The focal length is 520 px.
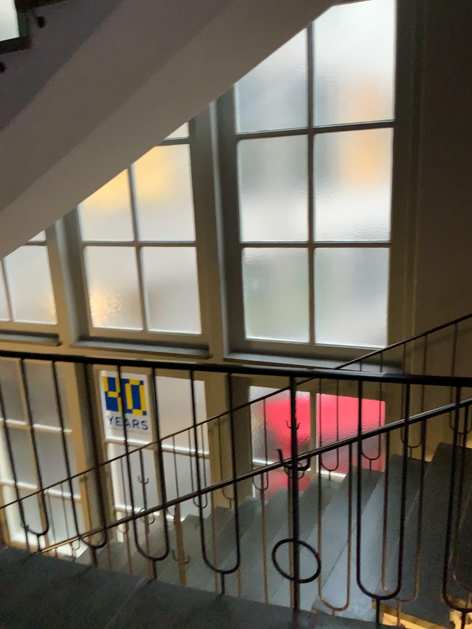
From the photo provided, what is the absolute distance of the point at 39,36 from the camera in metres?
2.46

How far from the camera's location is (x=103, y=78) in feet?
8.47

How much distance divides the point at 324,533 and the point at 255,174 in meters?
2.73

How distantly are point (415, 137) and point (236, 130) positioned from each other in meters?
1.43

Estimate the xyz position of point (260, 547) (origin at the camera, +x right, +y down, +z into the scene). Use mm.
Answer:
(120, 1126, 2441)

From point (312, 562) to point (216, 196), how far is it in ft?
9.21

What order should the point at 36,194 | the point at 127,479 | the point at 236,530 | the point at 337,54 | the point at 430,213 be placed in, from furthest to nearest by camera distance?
the point at 337,54, the point at 430,213, the point at 36,194, the point at 127,479, the point at 236,530

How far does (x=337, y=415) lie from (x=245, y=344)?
3.28ft

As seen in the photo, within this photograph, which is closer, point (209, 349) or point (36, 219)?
point (36, 219)

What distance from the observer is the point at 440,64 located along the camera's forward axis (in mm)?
3381

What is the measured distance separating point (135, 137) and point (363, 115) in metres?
1.72

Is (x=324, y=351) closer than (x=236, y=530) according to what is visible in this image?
No

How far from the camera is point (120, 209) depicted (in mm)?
4824

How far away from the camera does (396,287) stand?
4047 millimetres

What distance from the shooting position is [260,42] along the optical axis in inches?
115

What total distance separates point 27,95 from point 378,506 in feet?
9.78

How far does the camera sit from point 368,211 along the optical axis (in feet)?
13.2

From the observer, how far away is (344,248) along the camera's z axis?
4164 mm

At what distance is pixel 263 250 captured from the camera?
4406 millimetres

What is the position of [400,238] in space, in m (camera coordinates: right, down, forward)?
(1.25, -0.52, 3.93)

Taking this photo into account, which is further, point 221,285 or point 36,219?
point 221,285

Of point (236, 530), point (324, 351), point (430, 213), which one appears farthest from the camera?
point (324, 351)

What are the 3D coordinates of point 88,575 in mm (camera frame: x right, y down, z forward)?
(-585, 1069, 2084)
